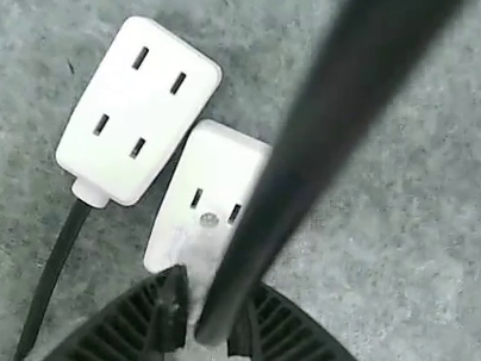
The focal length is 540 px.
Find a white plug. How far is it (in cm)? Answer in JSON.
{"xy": [151, 86], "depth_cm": 14.9}
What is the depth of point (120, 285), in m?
0.19
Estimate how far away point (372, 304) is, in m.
0.19
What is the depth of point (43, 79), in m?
0.17
